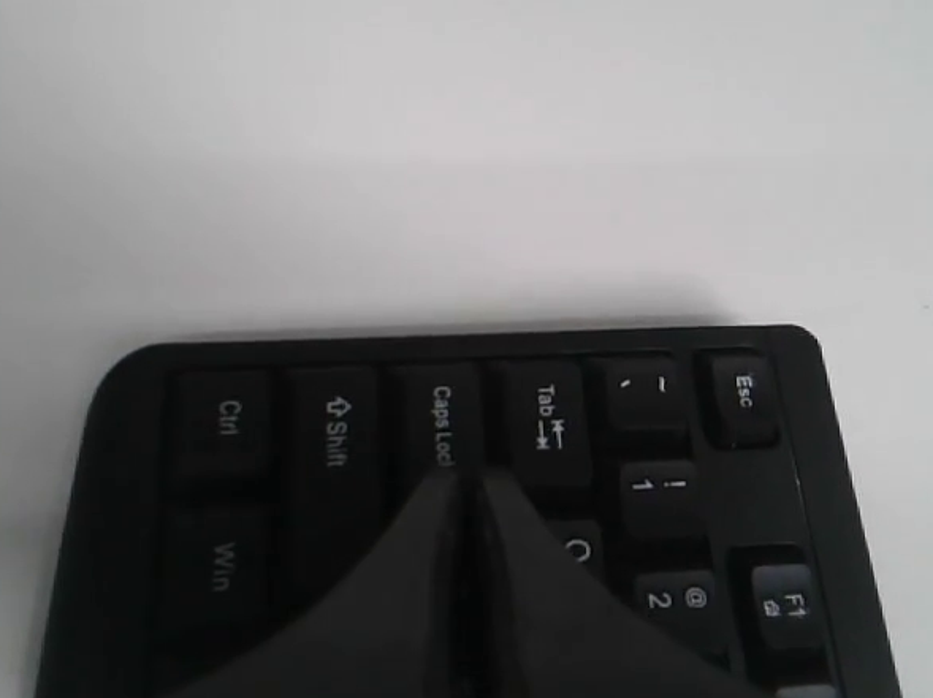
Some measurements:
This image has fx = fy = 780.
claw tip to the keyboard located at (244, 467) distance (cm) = 4
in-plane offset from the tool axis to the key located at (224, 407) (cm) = 4 left and 1 up
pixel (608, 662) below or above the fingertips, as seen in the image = below
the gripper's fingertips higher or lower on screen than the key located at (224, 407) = lower
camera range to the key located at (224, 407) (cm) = 14
